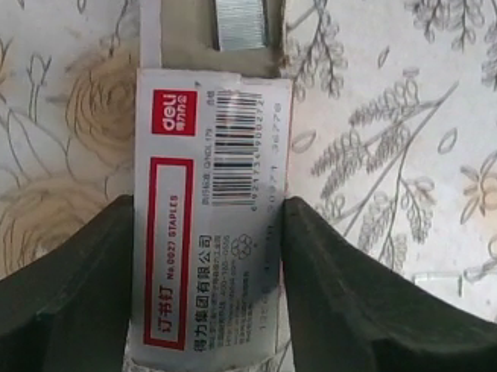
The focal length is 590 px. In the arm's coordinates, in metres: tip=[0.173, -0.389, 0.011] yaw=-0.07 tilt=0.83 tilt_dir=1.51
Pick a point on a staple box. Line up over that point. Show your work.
Staple box: at (216, 143)
Where the gripper would land: (207, 209)
Error right in the picture ≈ 0.003 m
Error up in the picture ≈ 0.018 m
Picture right, in the arm's axes = (cos(yaw), sin(yaw)) = (cos(-0.07), sin(-0.07)) = (0.998, -0.070)
Picture up, in the arm's axes = (-sin(yaw), cos(yaw)) = (0.070, 0.998)
Move = error right * picture right + error up * picture up = 0.003 * (0.998, -0.070) + 0.018 * (0.070, 0.998) = (0.004, 0.018) m
Goal = tip + move = (0.173, -0.389) + (0.004, 0.018) = (0.177, -0.371) m
Length of the move = sqrt(0.004^2 + 0.018^2) = 0.018 m
Lined up before the move (within 0.02 m)? 0.018 < 0.02, so yes
